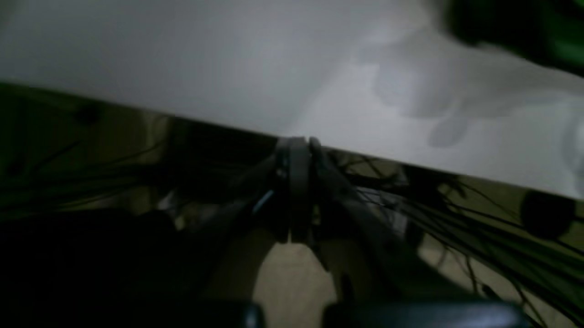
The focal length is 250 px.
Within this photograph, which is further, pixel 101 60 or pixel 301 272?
pixel 301 272

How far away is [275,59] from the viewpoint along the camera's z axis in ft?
0.599

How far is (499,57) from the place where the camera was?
0.172 metres

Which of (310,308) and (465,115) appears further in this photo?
(310,308)

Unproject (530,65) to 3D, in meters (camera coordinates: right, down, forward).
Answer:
(0.164, -0.071, 0.170)

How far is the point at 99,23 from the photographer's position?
0.192 meters

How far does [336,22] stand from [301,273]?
35.99 inches

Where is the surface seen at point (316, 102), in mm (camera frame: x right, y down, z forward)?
(15, -47, 181)

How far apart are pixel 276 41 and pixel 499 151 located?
7.03 inches

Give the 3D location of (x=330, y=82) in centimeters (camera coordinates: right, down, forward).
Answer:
(2.4, -6.1, 18.0)

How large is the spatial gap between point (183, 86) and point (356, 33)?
134mm

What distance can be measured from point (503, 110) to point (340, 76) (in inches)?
4.59

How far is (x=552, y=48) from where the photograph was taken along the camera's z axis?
0.550ft

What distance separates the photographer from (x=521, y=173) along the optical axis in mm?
173

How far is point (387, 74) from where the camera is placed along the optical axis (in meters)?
0.177

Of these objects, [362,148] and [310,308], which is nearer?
[362,148]

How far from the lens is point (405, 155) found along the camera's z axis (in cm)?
17.9

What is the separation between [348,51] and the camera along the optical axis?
179mm

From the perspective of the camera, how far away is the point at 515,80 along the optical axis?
0.171 meters

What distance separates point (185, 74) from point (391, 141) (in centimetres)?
16.2

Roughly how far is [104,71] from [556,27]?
33.1cm
